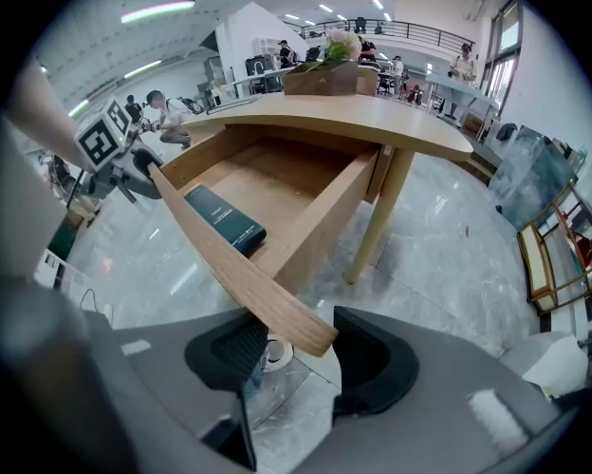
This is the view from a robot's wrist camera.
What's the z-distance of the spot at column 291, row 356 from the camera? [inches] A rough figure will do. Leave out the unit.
13

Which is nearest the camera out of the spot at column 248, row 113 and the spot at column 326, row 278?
spot at column 248, row 113

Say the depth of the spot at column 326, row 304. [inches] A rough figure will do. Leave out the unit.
17

